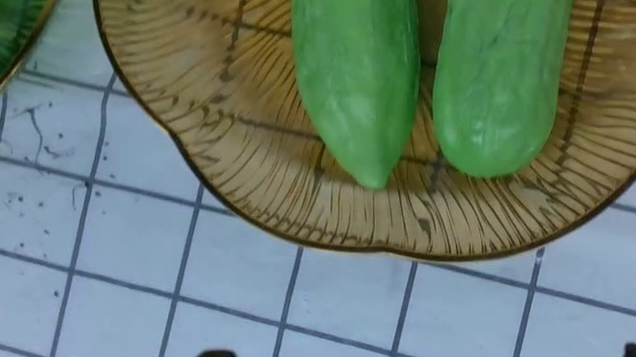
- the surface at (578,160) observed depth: 30.8 centimeters
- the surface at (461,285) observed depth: 32.9 centimeters
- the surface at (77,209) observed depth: 37.1 centimeters
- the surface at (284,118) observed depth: 34.7 centimeters
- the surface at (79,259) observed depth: 37.0 centimeters
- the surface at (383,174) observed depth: 30.0 centimeters
